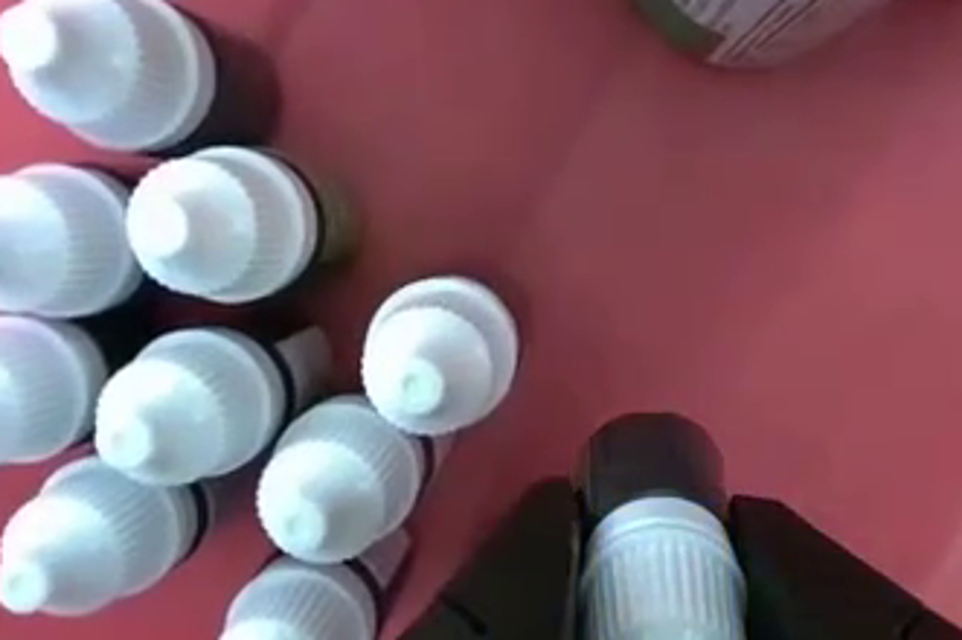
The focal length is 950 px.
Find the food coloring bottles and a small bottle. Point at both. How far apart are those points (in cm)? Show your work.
Food coloring bottles: pixel (193, 400), depth ~ 11.3 cm
Small bottle: pixel (655, 594), depth ~ 8.0 cm
Difference in the image plane ~ 5.5 cm
Depth difference = 11.3 - 8.0 = 3.3 cm
Straight-line distance = sqrt(difference in the image plane**2 + depth difference**2) = sqrt(5.5**2 + 3.3**2) = 6.4 cm
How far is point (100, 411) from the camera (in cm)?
11.2
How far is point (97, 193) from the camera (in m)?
0.115
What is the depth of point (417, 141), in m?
0.147
